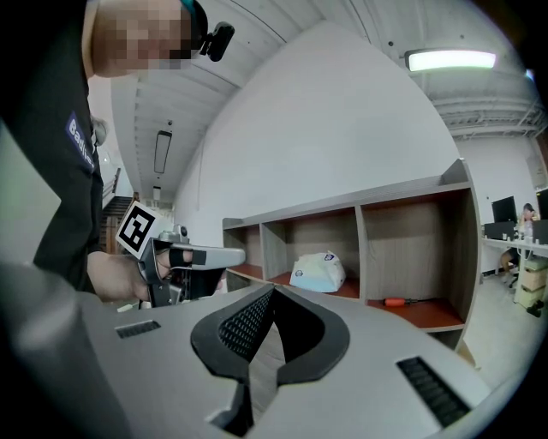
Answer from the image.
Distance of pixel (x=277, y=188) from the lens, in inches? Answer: roughly 22.9 inches
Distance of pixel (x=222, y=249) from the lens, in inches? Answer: roughly 6.6 inches
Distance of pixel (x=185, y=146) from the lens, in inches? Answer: roughly 72.0 inches
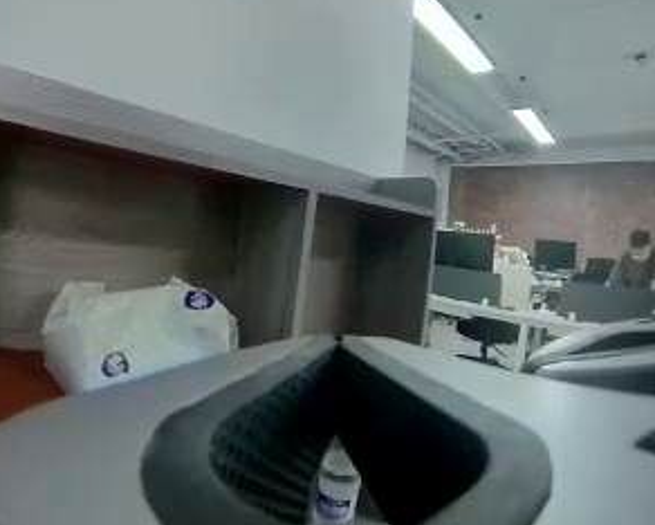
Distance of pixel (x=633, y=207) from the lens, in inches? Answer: roughly 159.6 inches
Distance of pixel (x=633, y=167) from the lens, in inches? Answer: roughly 156.1 inches
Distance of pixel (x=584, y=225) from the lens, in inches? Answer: roughly 176.3 inches
